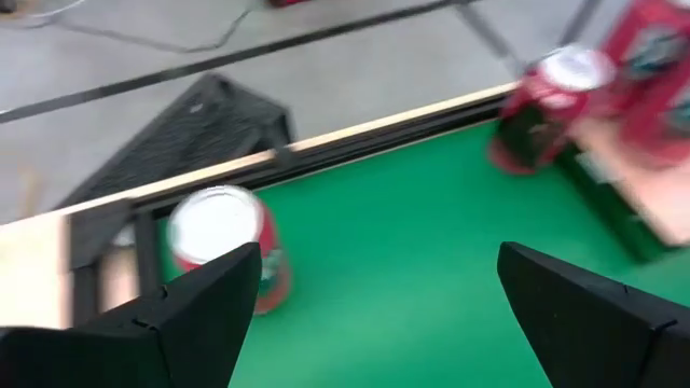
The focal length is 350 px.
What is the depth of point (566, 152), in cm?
38.0
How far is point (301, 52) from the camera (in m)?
1.692
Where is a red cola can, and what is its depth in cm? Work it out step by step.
Location: (564, 81)
Edges: (520, 81), (568, 126)
Span in the image = √((568 - 520)² + (126 - 81)²) = 66 px
True span ≈ 5.8 cm
Distance from the camera = focal length × true span / span in the image = 350 × 5.8 / 66 = 30.8 cm
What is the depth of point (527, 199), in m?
0.379
